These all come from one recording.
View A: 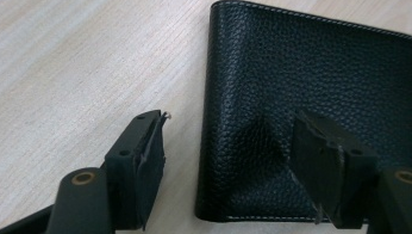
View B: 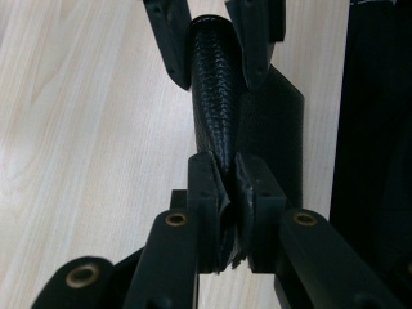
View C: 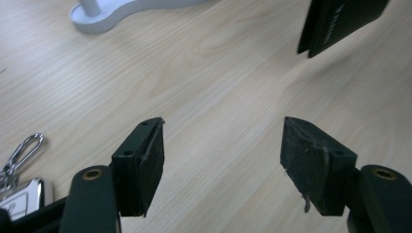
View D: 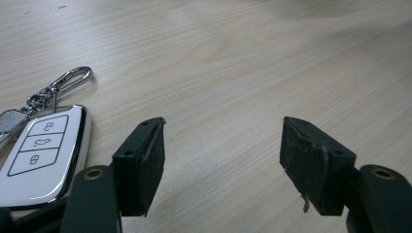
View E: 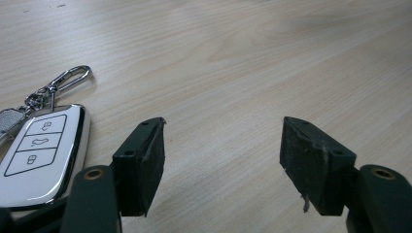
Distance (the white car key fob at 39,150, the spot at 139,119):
6.1cm
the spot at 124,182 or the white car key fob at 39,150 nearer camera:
the spot at 124,182
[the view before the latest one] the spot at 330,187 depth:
7.1cm
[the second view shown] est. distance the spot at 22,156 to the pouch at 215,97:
20.9cm
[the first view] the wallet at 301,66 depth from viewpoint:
12.9cm
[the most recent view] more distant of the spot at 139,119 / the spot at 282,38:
the spot at 282,38
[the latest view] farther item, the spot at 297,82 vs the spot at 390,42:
the spot at 390,42
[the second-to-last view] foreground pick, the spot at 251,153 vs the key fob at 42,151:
the key fob at 42,151
